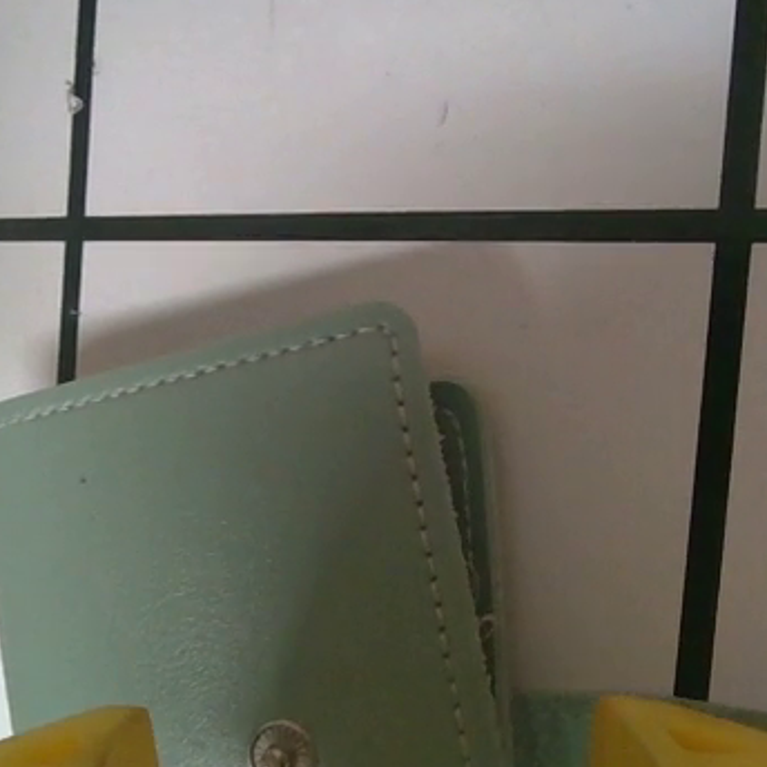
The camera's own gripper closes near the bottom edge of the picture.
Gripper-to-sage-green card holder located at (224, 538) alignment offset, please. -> Left: 2 centimetres, up: 1 centimetre
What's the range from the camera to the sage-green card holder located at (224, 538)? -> 11 centimetres
